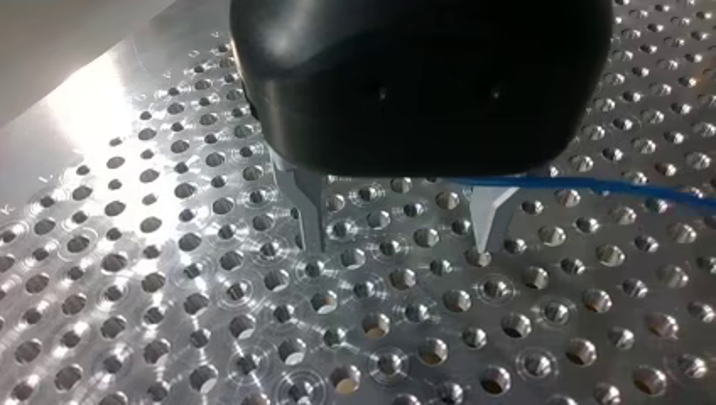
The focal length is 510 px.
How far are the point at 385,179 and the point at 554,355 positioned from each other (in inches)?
3.60

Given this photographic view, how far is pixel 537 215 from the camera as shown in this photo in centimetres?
19.3

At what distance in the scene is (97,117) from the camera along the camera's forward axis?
9.86 inches

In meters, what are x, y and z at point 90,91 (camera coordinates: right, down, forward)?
(-0.140, -0.065, 0.264)

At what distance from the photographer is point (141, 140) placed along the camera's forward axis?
23.7 cm

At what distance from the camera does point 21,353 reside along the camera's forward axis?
0.174 m

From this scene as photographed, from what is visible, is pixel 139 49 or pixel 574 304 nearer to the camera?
pixel 574 304

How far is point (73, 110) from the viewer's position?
256 millimetres

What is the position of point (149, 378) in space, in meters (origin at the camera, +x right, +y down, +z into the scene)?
(-0.069, 0.051, 0.165)

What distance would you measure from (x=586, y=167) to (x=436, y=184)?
0.060 metres

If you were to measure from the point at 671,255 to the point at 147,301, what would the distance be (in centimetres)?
18.4

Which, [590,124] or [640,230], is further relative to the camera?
[590,124]

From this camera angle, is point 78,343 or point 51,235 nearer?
point 78,343

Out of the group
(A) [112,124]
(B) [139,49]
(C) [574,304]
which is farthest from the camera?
(B) [139,49]

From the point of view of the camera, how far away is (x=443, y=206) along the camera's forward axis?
200 millimetres

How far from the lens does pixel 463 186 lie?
204mm

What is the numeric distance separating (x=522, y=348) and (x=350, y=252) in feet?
0.223

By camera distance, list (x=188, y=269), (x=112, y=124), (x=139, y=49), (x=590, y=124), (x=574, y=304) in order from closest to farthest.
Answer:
(x=574, y=304)
(x=188, y=269)
(x=590, y=124)
(x=112, y=124)
(x=139, y=49)

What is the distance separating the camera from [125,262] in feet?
0.639

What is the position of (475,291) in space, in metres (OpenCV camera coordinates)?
(0.038, 0.025, 0.175)

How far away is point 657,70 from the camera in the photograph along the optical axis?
240mm

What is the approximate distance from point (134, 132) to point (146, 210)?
0.052 meters

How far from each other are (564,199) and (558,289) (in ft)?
0.132
